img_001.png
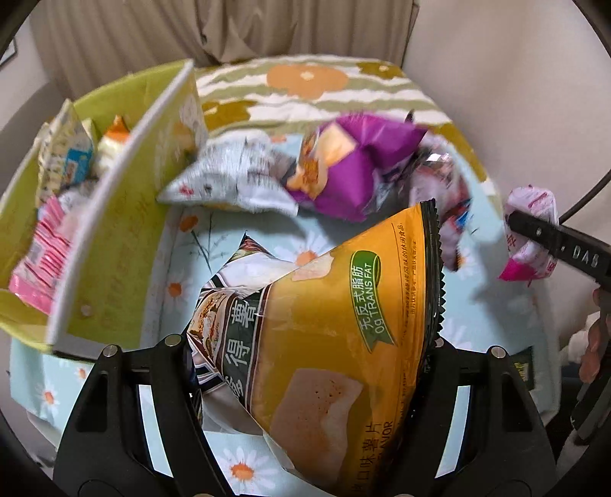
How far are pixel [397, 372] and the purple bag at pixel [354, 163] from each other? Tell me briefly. About 14.4 centimeters.
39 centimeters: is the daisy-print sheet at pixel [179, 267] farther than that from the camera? no
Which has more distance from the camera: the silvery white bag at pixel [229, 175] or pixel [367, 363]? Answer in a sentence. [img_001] The silvery white bag at pixel [229, 175] is farther.
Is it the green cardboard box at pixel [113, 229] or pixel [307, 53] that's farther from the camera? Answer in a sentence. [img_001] Pixel [307, 53] is farther.
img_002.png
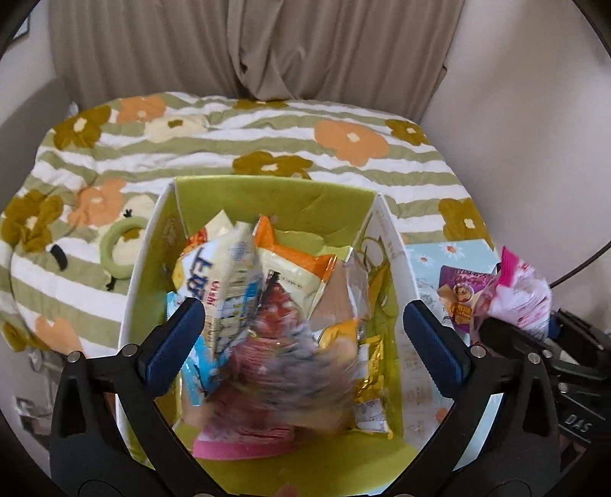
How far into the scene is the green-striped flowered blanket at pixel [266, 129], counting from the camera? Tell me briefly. About 83.2 centimeters.
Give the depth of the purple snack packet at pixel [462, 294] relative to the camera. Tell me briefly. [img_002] Close to 28.5 centimeters.
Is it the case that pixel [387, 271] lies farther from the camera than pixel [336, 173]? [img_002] no
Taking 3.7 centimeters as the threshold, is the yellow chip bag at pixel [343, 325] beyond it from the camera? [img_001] yes
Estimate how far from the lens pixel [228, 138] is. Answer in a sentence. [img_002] It's 77.9 centimeters away.
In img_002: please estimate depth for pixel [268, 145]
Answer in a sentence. Its depth is about 78.6 centimeters.
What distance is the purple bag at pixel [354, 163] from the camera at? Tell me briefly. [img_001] Maybe 16.8 centimeters.
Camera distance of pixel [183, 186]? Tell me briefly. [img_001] 17.5 centimeters or so.
